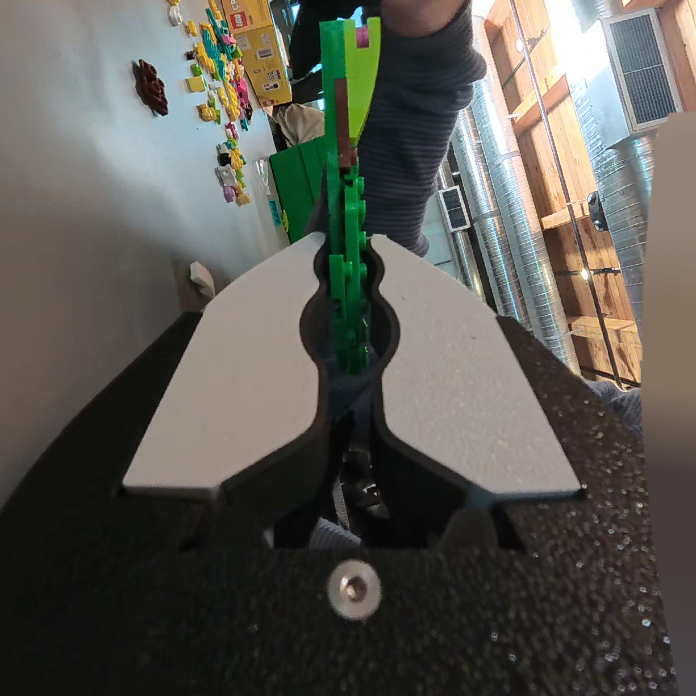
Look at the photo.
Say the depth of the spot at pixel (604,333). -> ~445.0 cm
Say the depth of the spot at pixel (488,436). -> ~7.4 cm
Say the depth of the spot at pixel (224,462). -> ~7.0 cm
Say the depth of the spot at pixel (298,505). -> ~8.1 cm
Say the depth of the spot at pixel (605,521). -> ~6.4 cm
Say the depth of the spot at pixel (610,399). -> ~43.2 cm
